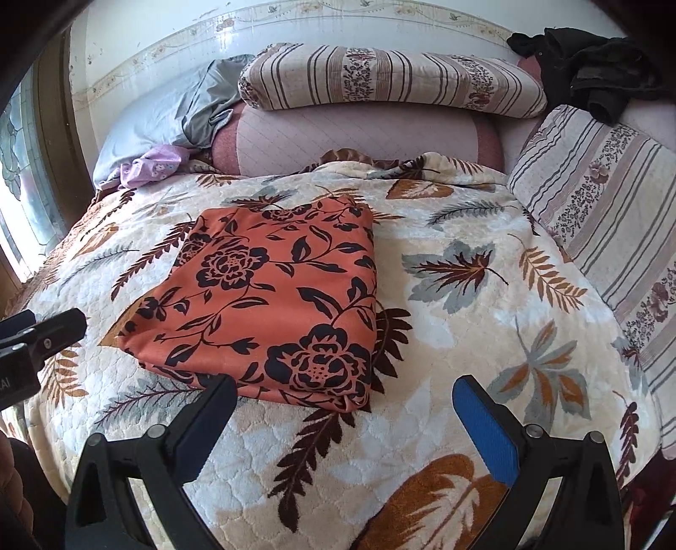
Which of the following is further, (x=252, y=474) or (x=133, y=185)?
(x=133, y=185)

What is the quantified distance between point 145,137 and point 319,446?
2.964 feet

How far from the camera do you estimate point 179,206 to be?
1.547ft

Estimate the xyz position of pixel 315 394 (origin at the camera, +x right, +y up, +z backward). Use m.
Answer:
(-0.021, -0.076, -0.195)

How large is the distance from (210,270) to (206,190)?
15.15 inches

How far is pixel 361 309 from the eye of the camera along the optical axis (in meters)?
0.224

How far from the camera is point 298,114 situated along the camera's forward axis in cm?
51.4

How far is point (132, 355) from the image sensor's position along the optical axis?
7.05 inches

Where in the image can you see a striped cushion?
(600, 203)

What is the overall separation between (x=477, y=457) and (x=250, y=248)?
30.6 cm

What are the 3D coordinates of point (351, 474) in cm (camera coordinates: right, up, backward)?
(0.7, -13.2, -16.3)

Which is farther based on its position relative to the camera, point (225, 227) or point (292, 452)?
point (225, 227)

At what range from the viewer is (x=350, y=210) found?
330 mm

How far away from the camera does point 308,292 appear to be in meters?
0.233

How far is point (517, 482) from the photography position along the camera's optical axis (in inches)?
1.71

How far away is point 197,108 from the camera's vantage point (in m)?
0.497

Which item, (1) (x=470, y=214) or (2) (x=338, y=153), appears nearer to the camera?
(1) (x=470, y=214)

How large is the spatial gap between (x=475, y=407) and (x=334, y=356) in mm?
118
